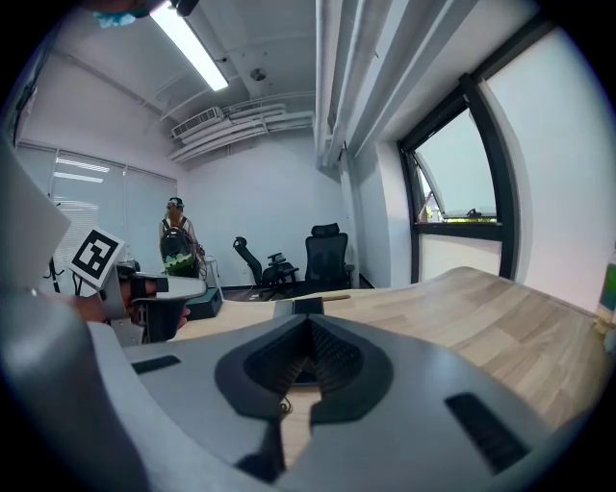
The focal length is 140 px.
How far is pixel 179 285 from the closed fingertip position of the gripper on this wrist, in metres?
0.157

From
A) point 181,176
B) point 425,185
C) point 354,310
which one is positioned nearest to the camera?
point 354,310

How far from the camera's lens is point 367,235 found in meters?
1.831

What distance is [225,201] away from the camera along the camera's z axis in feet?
7.530

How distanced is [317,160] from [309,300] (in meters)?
2.106

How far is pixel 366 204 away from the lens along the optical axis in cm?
170.8

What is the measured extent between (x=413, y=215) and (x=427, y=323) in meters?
1.217

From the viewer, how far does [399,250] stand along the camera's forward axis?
4.033 ft

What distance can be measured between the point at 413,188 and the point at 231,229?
260.1cm

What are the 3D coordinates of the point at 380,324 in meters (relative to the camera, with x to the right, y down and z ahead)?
(0.188, 0.205, 0.321)

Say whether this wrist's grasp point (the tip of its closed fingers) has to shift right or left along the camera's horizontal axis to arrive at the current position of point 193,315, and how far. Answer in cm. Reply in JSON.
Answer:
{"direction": "left", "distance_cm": 40.2}

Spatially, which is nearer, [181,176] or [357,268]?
[357,268]

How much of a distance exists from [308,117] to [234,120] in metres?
1.143

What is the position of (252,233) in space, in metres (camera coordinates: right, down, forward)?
(-0.909, -0.173, 2.332)

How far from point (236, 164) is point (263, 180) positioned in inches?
24.57

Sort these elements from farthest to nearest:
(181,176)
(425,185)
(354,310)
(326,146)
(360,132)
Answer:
(181,176), (326,146), (360,132), (425,185), (354,310)

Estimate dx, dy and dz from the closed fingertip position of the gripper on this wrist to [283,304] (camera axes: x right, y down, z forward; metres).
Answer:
(-0.049, 0.089, 0.220)

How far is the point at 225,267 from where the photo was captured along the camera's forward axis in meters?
2.411

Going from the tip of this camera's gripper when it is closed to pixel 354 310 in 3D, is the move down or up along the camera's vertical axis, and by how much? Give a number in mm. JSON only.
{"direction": "down", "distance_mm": 149}

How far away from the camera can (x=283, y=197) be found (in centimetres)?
225.4

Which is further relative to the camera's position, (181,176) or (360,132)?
(181,176)

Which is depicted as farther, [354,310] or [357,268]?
[357,268]

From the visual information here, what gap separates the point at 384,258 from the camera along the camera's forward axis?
137.8 centimetres

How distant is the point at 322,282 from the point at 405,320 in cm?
125.5

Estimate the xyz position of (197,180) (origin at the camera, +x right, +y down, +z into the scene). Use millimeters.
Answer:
(-2106, -1239, 2278)

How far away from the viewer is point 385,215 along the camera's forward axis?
1247 mm

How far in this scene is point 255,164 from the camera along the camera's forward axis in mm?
2219
